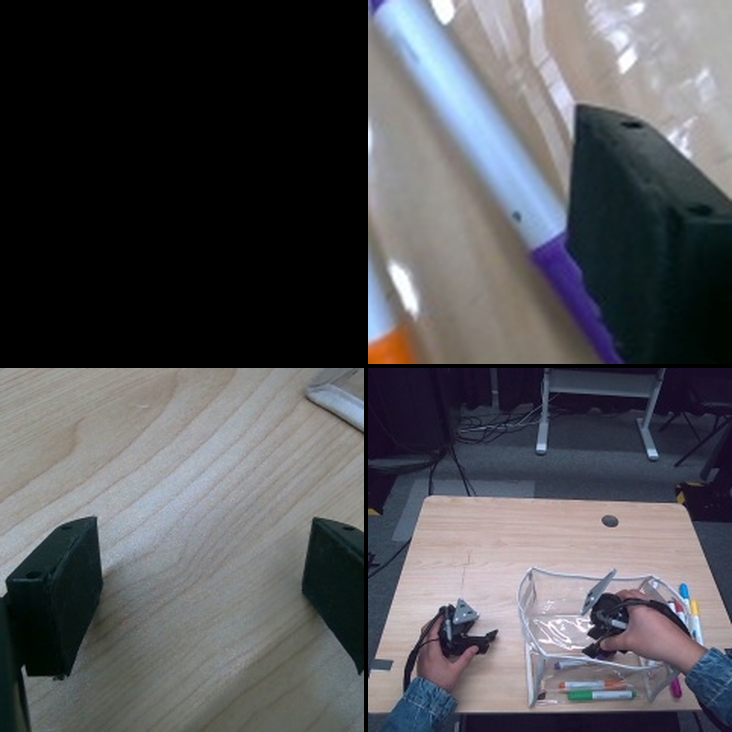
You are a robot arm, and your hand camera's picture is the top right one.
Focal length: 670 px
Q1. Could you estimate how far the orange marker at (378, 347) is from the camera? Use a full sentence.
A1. From the lens, the orange marker at (378, 347) is about 0.186 m away.

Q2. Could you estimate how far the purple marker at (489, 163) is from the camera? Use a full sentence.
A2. From the lens, the purple marker at (489, 163) is about 0.187 m away.

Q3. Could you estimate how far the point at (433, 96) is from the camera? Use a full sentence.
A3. From the lens, the point at (433, 96) is about 0.186 m away.

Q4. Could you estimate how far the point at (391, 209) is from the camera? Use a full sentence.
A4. From the lens, the point at (391, 209) is about 0.198 m away.

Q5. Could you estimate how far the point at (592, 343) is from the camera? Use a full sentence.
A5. From the lens, the point at (592, 343) is about 0.202 m away.

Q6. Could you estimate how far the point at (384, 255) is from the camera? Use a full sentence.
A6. From the lens, the point at (384, 255) is about 0.199 m away.

